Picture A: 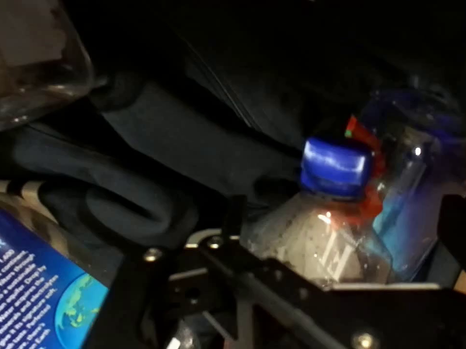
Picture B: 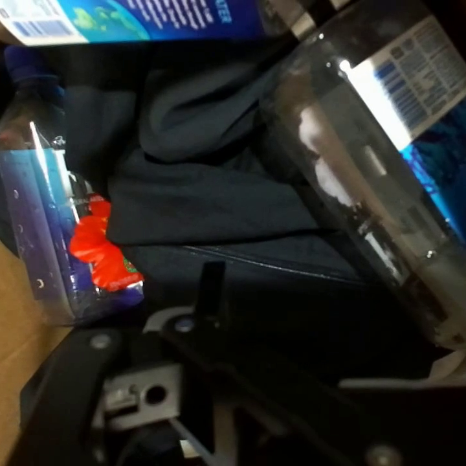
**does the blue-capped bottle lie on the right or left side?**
Left

